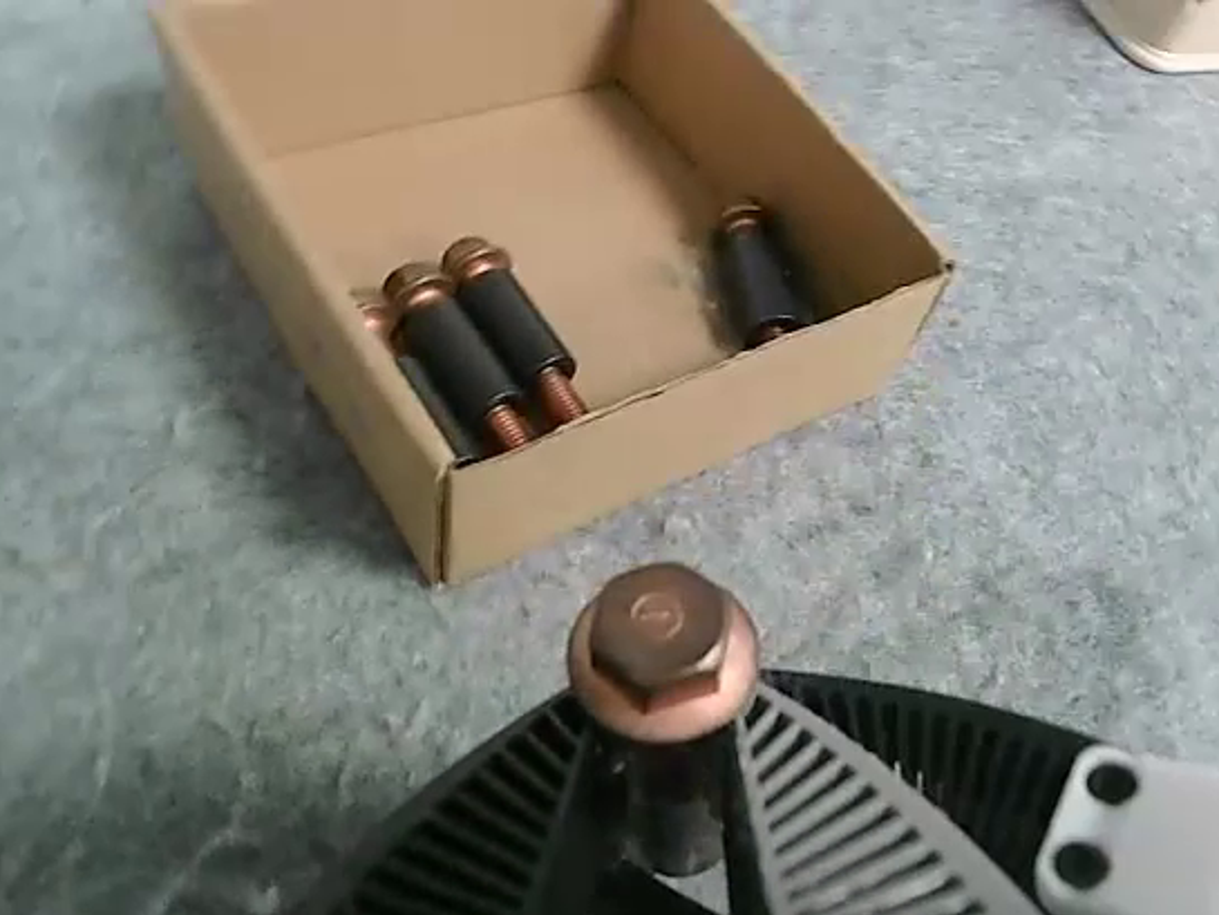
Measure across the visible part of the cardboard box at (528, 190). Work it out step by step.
Real size ≈ 15.8 cm
Edge pixels: (268, 308), (784, 75)
Size in the image = sqrt((784 - 268)^2 + (308 - 75)^2) = 566 px
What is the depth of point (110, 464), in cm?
23.9
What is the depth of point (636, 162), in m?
0.34
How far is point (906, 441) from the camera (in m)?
0.30
